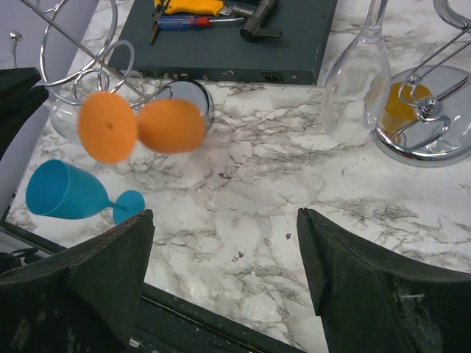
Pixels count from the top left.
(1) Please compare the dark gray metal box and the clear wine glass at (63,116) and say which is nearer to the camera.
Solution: The clear wine glass is closest.
